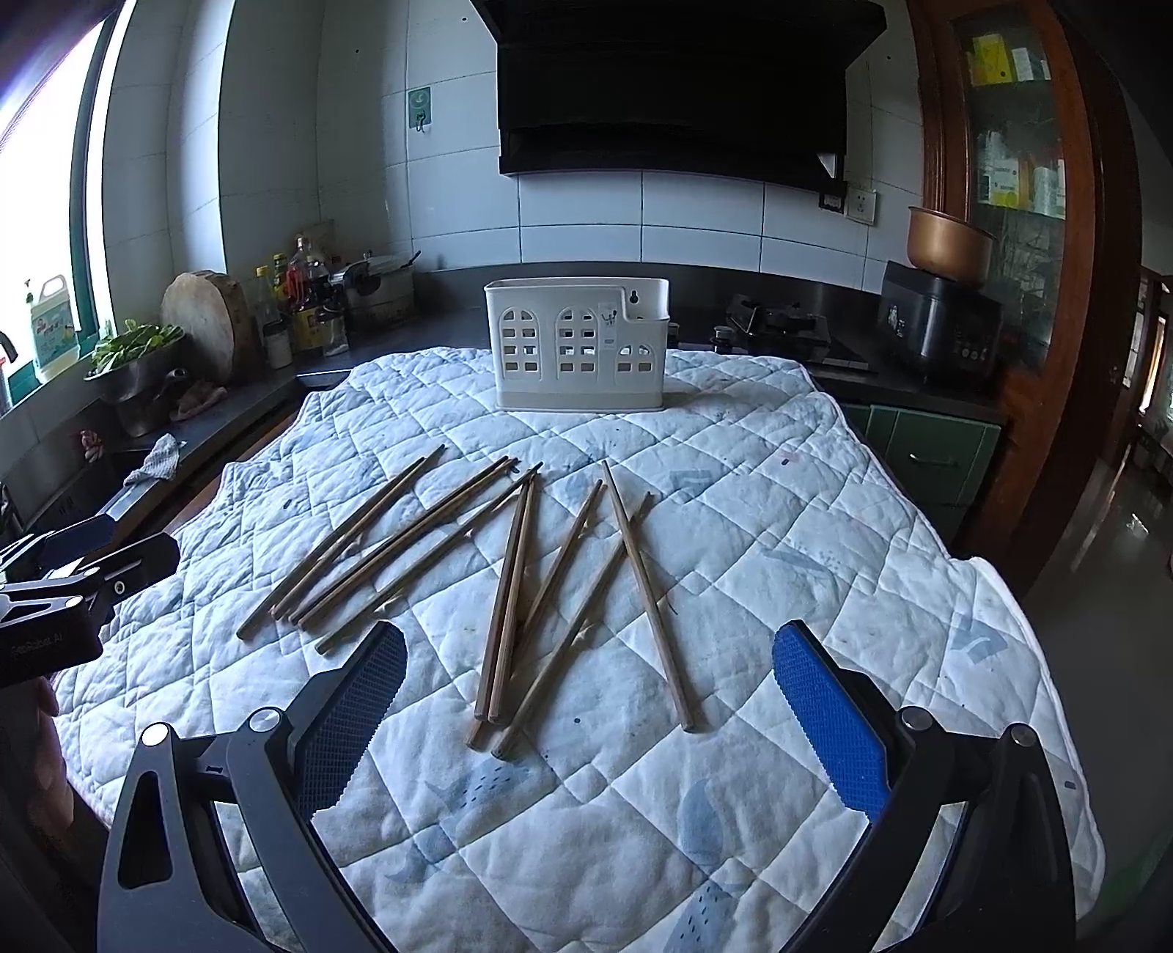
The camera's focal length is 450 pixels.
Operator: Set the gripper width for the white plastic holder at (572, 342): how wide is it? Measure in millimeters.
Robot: 188 mm
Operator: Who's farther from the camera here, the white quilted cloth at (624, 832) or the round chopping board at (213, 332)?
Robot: the round chopping board
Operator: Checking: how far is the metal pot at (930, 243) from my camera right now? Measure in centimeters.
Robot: 62.9 cm
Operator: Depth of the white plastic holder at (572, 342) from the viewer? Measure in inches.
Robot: 17.8 in
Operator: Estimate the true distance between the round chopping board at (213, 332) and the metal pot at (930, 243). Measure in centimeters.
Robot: 153.9 cm
